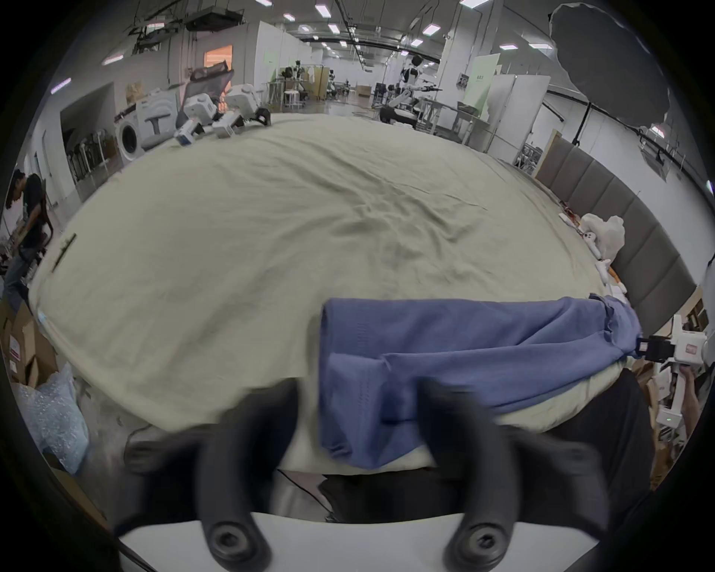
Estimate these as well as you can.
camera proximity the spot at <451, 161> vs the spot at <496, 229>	The spot at <496, 229>
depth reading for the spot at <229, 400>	4 in
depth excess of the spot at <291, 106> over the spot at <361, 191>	134 in
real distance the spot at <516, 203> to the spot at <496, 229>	11 in
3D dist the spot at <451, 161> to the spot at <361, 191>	17 in
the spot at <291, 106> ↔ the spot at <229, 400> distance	232 in
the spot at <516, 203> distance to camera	17 in
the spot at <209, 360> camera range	5 in
